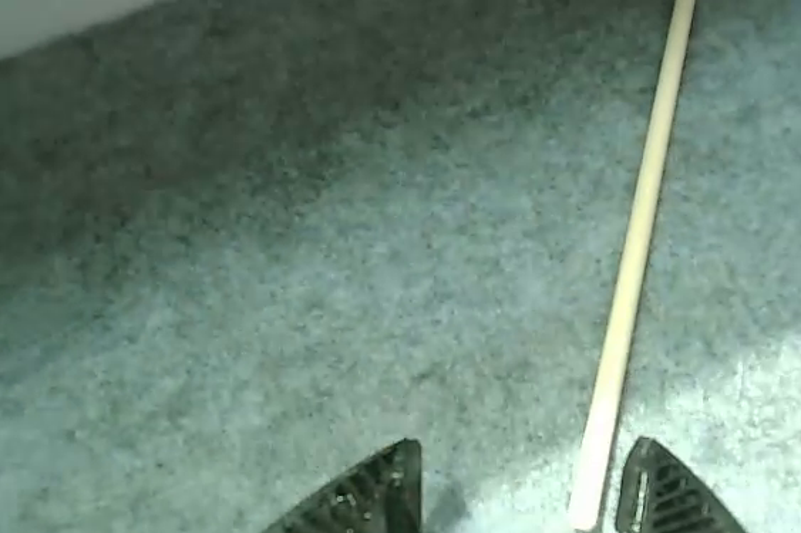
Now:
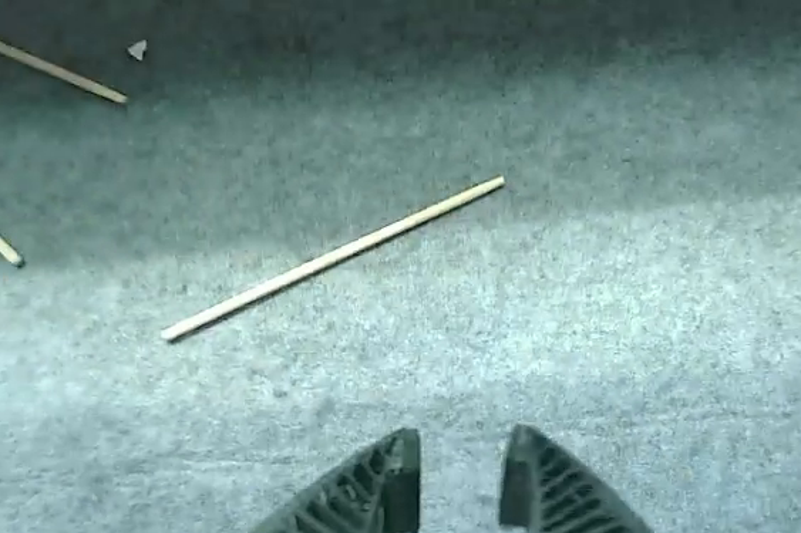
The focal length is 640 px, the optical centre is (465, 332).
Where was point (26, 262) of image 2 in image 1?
out of view
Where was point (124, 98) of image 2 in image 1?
out of view
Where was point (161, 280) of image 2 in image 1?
out of view
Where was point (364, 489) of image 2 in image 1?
on the gripper
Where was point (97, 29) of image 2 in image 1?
out of view
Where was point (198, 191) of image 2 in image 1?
out of view
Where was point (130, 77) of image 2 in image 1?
out of view
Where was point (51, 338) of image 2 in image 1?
out of view
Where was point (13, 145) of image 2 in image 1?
out of view
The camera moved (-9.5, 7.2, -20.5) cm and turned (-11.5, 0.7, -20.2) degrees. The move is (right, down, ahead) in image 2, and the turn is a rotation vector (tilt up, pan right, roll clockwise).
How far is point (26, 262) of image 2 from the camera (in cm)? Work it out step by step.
Same point in image 1: out of view, so can't triangulate
Estimated depth ≈ 33.1 cm
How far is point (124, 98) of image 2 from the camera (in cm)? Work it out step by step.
Same point in image 1: out of view, so can't triangulate
Estimated depth ≈ 35.5 cm
